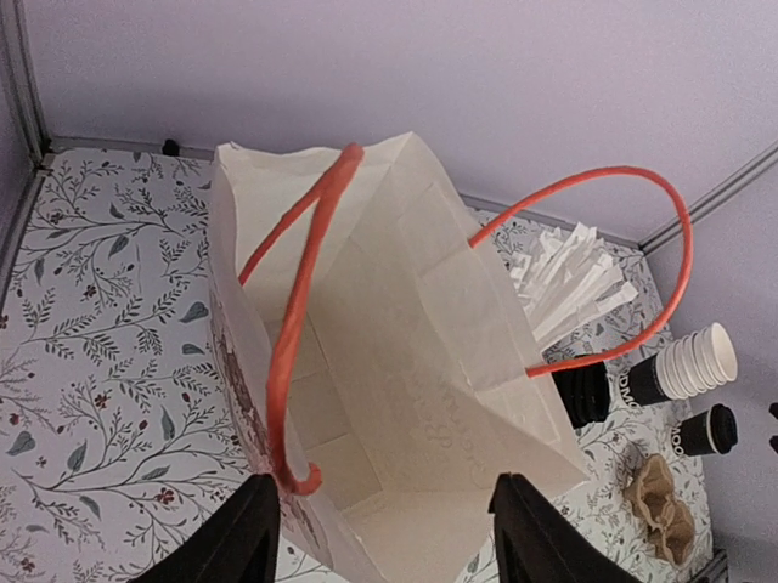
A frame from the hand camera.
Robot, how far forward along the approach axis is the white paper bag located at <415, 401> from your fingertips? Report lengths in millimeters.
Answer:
155 millimeters
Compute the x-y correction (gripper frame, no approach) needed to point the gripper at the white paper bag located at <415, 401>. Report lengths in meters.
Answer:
Right 0.02 meters, then down 0.11 meters
